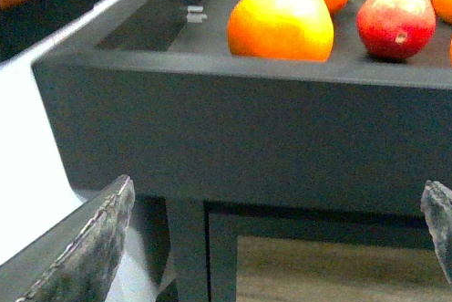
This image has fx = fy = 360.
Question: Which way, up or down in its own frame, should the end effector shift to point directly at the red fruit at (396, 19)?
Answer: down

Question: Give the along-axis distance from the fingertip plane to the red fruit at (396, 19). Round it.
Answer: 26 centimeters

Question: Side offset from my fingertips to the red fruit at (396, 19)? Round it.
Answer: right by 13 centimeters

